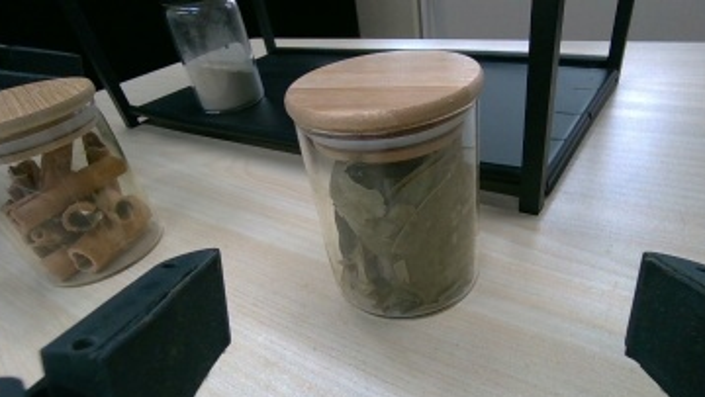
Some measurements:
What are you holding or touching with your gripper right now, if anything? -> Nothing, the gripper is open
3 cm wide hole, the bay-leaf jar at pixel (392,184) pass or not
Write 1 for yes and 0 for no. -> 0
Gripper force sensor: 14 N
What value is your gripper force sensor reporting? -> 14 N
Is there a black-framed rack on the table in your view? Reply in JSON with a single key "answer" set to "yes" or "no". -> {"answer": "yes"}
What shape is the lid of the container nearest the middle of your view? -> The lid is round, like a flat disc.
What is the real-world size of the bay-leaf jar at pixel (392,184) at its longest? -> I'd put the bay-leaf jar at pixel (392,184) at 10.4 cm.
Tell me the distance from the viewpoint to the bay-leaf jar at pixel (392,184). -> I'd say 13.9 cm.
